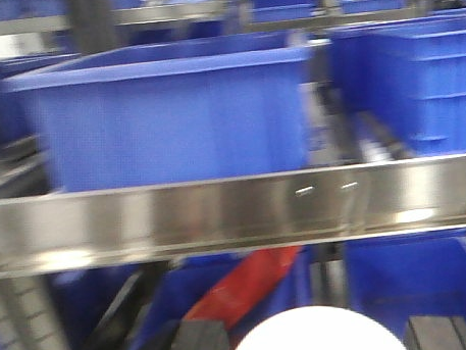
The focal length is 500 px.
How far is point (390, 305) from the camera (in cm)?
131.3
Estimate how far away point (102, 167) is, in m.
0.638
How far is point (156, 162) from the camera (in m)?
0.634
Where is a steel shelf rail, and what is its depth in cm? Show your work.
Location: (56, 232)
Edge pixels: (314, 169), (321, 240)
Size in the image = √((321 - 314)² + (240 - 169)²) = 71 px
True size ≈ 9.4 cm
Depth = focal length · true size / size in the image = 500 · 9.4 / 71 = 66.2 cm
